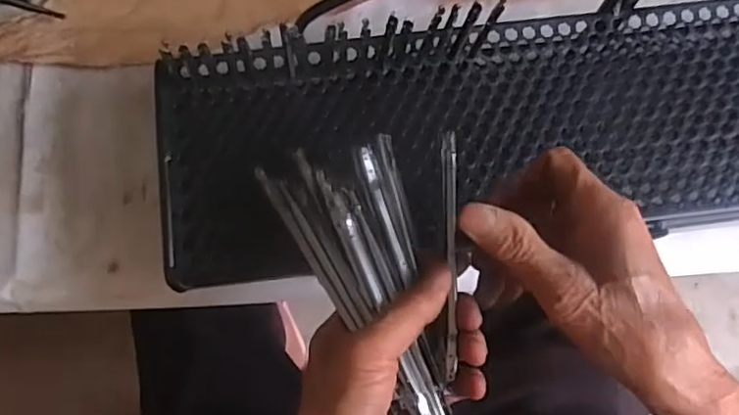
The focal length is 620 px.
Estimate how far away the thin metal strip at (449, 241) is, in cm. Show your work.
Opposite edges: (447, 131), (450, 381)
Real size ~ 13.2 cm
Size in pixels = sqrt((450 - 447)**2 + (381 - 131)**2) = 250 px
Depth = focal length * real size / size in pixels = 620 * 13.2 / 250 = 32.7 cm
